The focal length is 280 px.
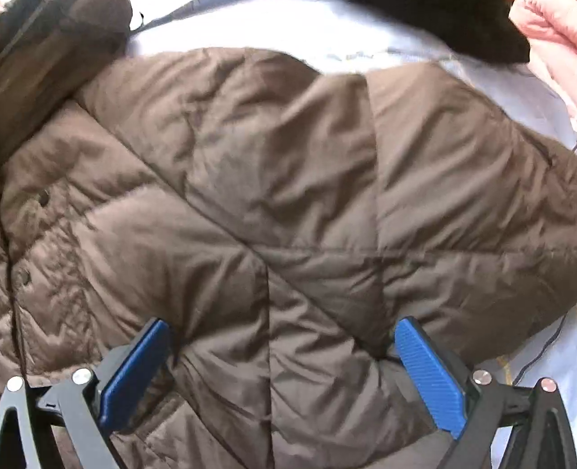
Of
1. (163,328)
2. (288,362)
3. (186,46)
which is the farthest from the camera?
(186,46)

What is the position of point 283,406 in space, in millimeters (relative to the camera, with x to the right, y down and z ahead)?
(-2, 83, 115)

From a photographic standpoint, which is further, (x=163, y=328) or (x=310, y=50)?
(x=310, y=50)

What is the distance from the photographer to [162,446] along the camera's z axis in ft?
0.363

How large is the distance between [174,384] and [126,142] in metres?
0.155

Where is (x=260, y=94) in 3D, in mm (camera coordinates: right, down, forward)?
(-18, -91, 163)

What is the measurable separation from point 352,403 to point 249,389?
51 mm

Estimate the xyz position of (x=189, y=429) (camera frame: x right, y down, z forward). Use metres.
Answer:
(-0.053, 0.106, 0.116)

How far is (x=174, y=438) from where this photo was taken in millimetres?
113

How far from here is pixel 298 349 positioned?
126mm

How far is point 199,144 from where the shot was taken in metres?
0.153

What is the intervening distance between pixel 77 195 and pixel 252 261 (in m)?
0.131

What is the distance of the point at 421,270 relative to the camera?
0.129m

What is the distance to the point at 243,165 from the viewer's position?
5.82 inches

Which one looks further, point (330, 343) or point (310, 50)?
point (310, 50)

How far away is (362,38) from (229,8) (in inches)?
7.69

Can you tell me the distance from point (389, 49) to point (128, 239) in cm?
34.4

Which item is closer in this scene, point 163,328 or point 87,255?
point 163,328

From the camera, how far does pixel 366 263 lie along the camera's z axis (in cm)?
13.3

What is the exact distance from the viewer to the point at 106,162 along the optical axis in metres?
0.152

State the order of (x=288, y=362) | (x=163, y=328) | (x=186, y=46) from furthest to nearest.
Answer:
(x=186, y=46) > (x=288, y=362) > (x=163, y=328)

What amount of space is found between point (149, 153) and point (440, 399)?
19.2 cm

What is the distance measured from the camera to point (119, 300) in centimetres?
13.1
